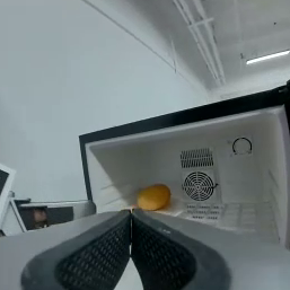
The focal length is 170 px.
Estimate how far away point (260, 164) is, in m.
0.33
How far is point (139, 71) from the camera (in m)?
1.27
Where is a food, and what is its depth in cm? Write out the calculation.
Position in the image: (153, 196)
Edges: (137, 197), (171, 197)
Apparent size = 171 - 137 = 34 px
Real size ≈ 8.2 cm
Distance = focal length * real size / apparent size = 170 * 8.2 / 34 = 41.0 cm
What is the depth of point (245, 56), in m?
3.56
